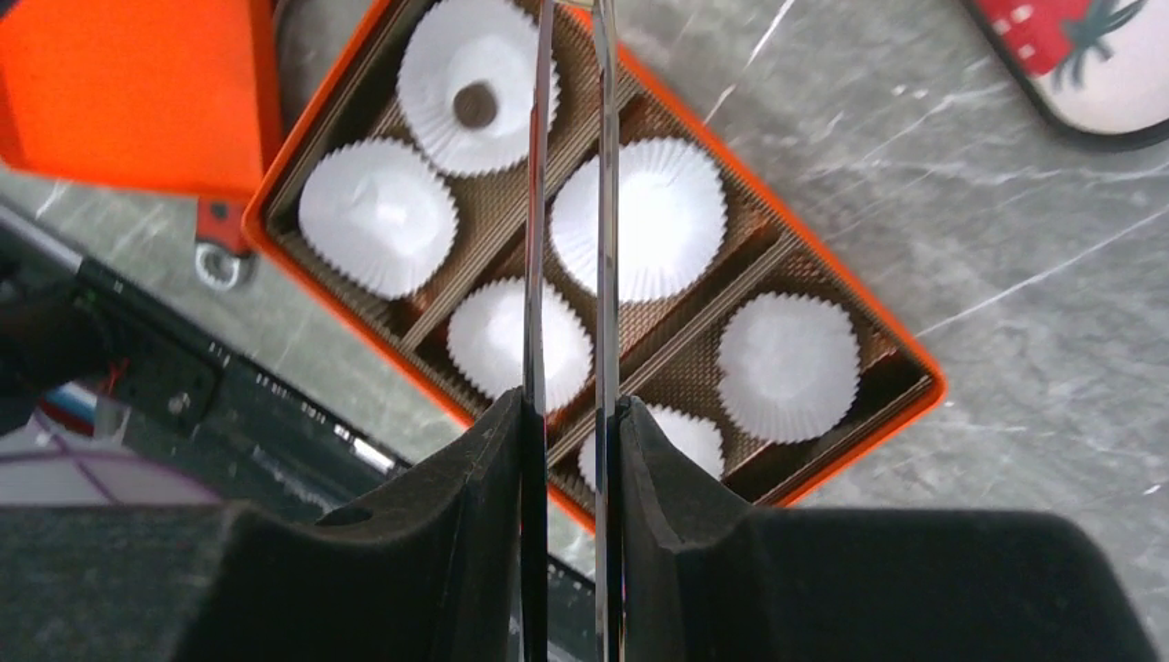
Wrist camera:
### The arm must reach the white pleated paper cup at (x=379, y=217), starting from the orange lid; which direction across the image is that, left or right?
Right.

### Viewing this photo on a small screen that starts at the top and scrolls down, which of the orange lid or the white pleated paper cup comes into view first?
The orange lid.

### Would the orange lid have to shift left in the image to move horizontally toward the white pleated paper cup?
No.

